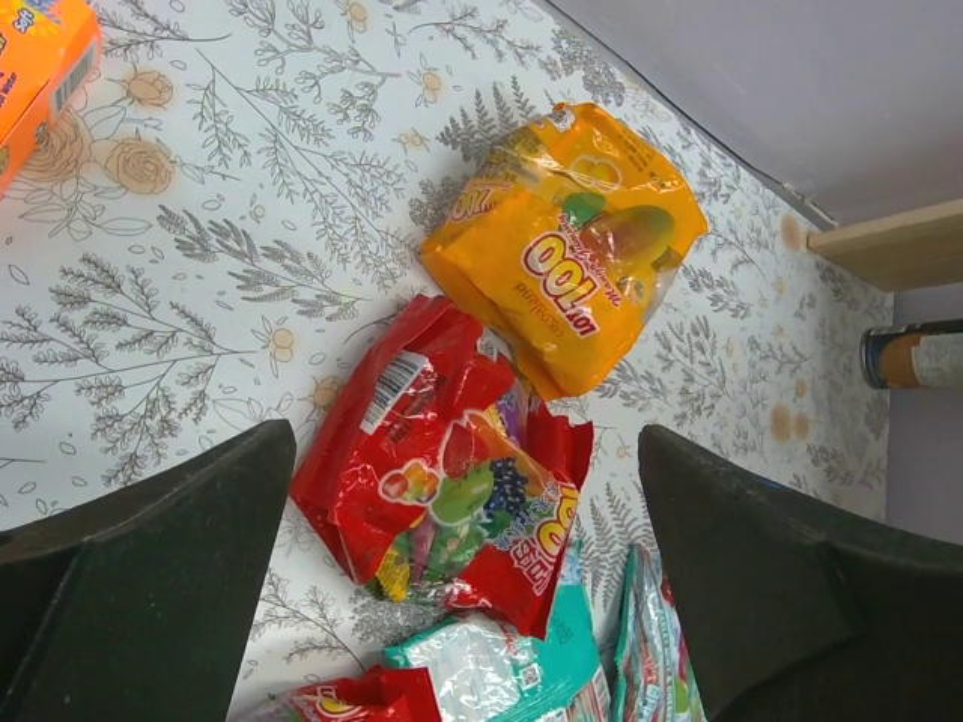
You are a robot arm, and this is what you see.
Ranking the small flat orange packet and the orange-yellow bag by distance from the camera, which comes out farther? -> The orange-yellow bag
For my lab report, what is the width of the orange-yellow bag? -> 0.138 m
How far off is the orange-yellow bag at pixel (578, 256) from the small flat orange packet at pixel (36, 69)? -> 0.262 m
